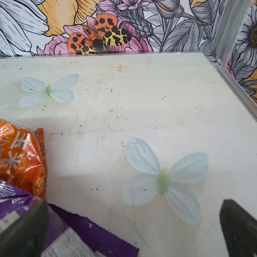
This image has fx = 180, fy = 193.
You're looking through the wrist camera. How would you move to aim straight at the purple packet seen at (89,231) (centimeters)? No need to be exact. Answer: left by 4 centimetres, down by 6 centimetres
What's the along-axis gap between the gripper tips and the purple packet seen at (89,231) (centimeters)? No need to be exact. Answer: 3 centimetres
